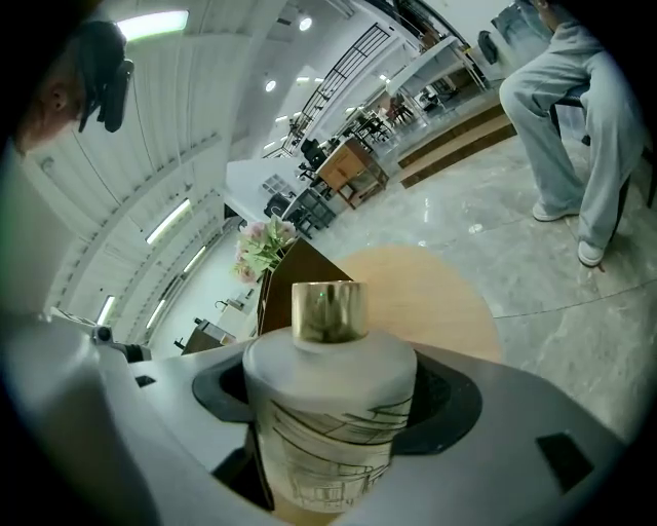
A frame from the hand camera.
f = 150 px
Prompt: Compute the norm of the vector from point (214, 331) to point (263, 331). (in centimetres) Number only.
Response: 214.9

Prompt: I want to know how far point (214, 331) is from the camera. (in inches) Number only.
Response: 62.6

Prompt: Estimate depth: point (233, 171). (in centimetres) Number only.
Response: 377.5

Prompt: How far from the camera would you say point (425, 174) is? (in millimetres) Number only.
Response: 1143

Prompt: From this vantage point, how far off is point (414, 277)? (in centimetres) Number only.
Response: 16.6

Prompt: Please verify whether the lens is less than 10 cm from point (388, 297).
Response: no

